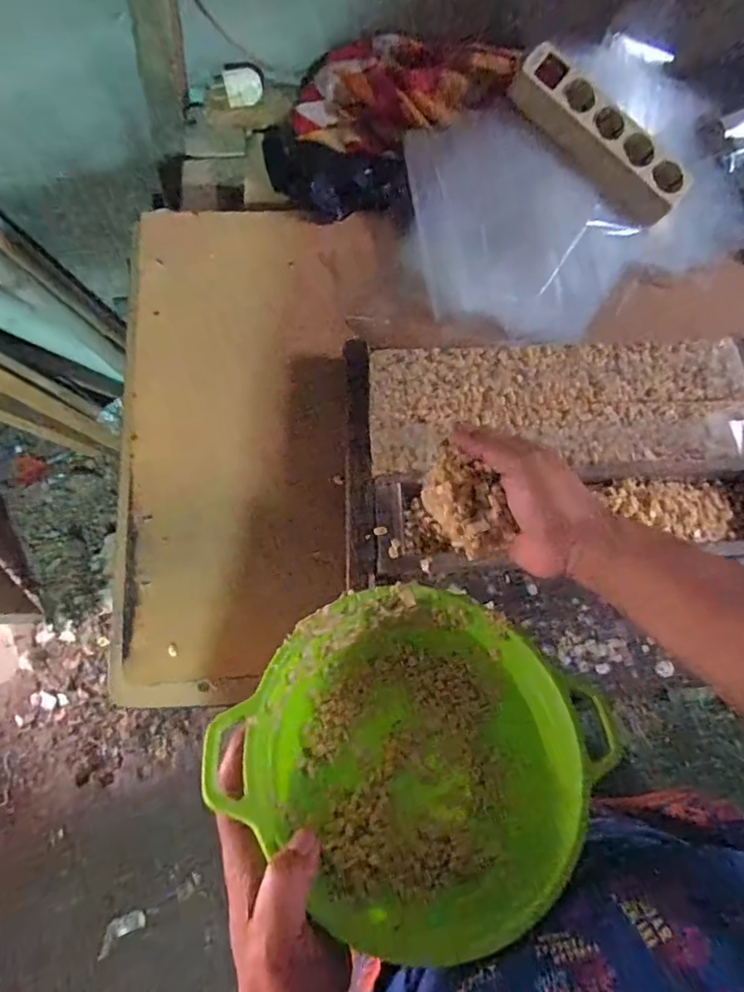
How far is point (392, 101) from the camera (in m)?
0.611
